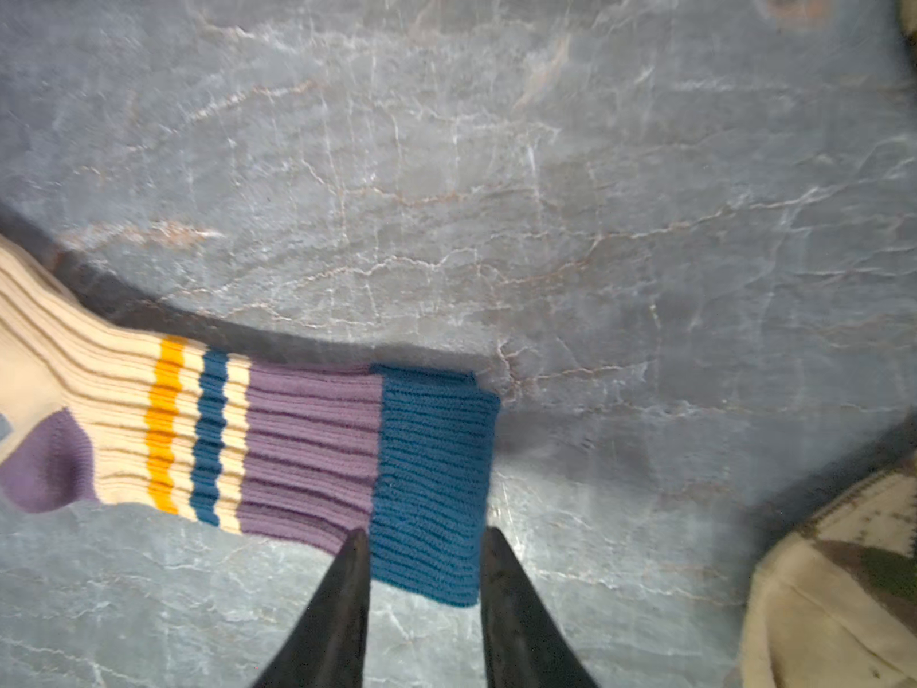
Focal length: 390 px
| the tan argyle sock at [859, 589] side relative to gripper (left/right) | right |
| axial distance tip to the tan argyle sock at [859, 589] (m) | 0.009 |
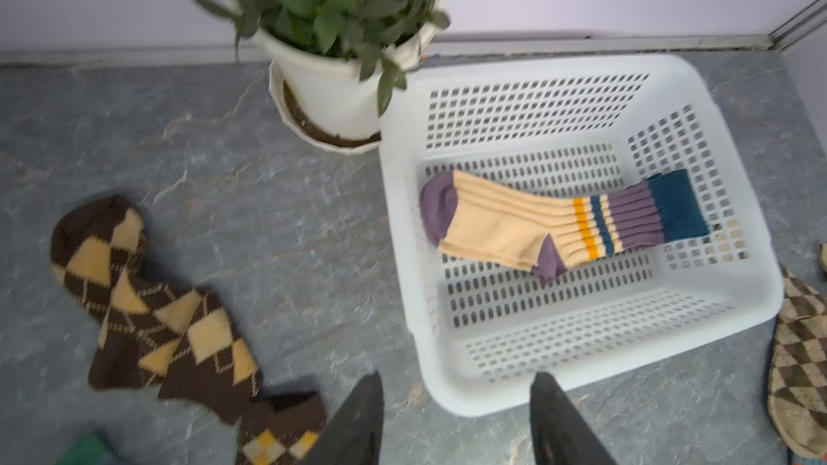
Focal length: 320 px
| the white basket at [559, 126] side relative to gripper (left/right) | right |
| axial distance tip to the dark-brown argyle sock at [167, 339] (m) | 0.142 |
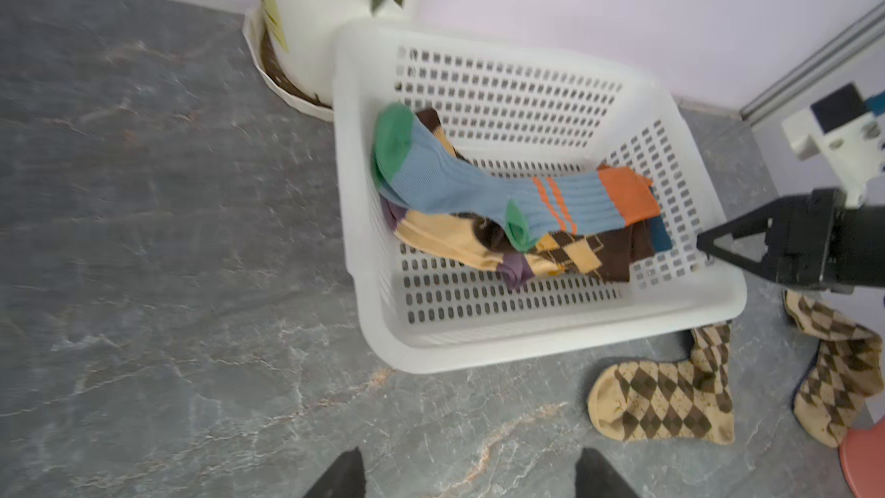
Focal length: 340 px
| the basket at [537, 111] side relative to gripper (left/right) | right |
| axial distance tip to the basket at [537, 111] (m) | 0.334 |
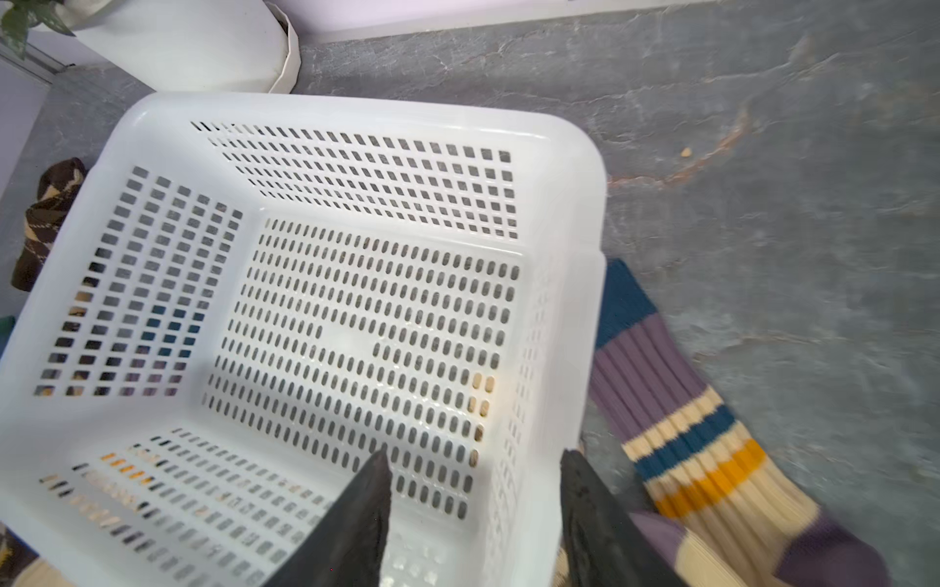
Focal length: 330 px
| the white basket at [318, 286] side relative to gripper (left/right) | left |
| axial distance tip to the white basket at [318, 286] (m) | 0.191 |
